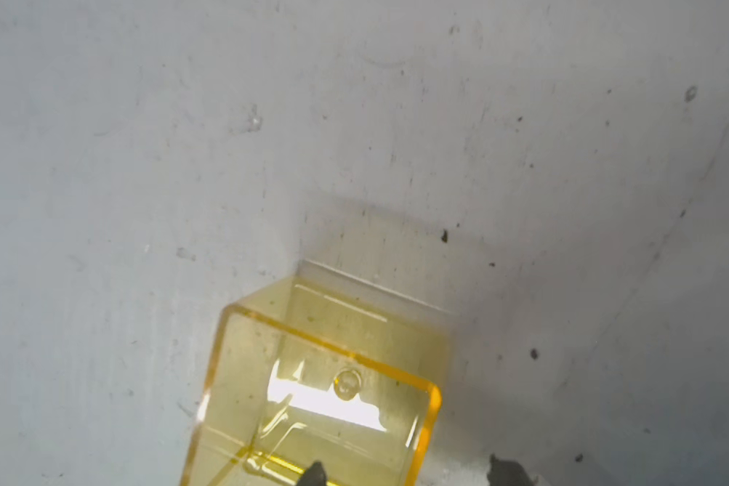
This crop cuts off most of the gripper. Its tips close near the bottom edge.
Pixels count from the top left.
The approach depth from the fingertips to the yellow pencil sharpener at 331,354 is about 3.1 cm.
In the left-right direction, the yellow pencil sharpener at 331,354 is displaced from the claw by 1.4 cm to the left.
